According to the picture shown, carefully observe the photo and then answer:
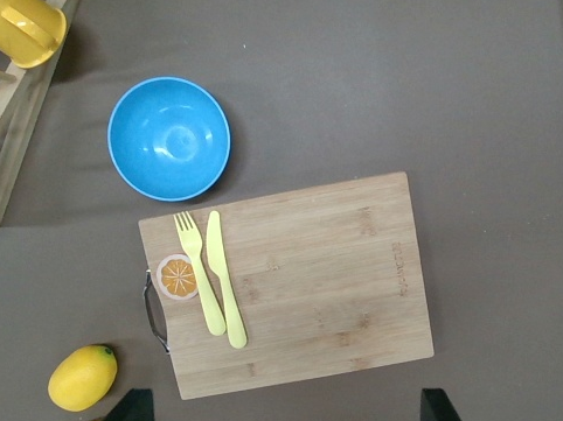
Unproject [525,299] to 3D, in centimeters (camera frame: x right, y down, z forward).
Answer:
(31.1, 11.3, 54.9)

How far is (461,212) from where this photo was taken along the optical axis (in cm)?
54.6

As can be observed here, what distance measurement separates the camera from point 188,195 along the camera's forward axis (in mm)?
523

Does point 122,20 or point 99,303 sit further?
point 99,303

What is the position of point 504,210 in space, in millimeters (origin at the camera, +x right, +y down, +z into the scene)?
(276, 0, 542)

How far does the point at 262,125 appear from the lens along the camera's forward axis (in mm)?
554

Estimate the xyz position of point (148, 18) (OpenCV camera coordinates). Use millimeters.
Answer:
(-154, -225, 550)

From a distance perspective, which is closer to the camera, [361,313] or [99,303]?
[361,313]

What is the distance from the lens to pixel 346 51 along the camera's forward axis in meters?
0.538

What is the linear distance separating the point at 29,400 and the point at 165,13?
523 mm

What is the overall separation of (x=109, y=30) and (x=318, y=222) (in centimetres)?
33.4

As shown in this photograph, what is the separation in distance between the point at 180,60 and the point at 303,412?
0.469 metres

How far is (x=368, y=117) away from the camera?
544mm

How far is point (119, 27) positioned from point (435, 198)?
16.87 inches

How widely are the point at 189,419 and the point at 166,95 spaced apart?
1.352 feet

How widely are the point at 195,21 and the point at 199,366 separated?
42.1 cm

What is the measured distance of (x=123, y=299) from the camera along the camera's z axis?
58.6cm

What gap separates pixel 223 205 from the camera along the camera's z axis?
553mm

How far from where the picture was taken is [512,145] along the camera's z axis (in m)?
0.534

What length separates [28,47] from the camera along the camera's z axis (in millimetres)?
480
